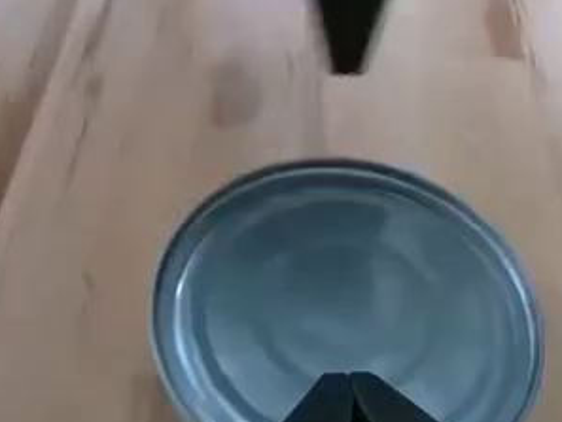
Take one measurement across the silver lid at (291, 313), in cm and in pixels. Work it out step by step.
Actual span ≈ 8.3 cm
Endpoints: (153, 322), (534, 299)
Span in the image = √((534 - 153)² + (322 - 299)²) = 382 px
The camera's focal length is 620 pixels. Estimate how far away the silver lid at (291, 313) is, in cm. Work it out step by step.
Depth = focal length × actual span / span in the image = 620 × 8.3 / 382 = 13.5 cm
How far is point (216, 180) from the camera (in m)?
0.193
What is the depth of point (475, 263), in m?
0.138
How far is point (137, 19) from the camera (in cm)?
23.2
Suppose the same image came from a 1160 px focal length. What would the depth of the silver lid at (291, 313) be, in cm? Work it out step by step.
Depth = focal length × actual span / span in the image = 1160 × 8.3 / 382 = 25.2 cm
